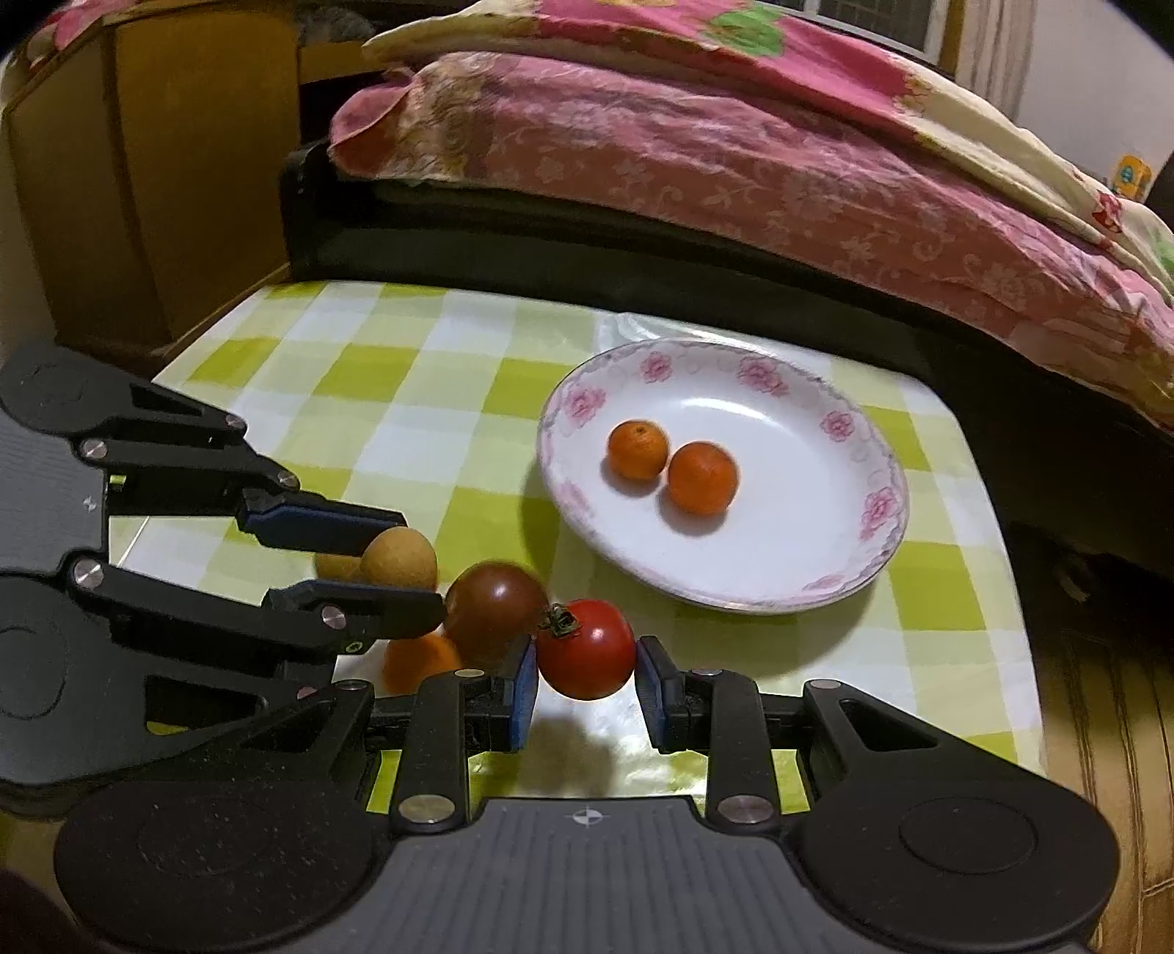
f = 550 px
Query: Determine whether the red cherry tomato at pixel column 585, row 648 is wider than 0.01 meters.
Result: yep
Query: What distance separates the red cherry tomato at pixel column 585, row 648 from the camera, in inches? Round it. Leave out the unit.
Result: 5
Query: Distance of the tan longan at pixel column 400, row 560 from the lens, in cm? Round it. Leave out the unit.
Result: 16
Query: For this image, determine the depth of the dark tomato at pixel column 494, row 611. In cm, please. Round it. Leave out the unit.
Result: 18
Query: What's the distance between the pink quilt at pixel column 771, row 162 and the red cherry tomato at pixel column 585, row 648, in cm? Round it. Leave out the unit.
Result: 33
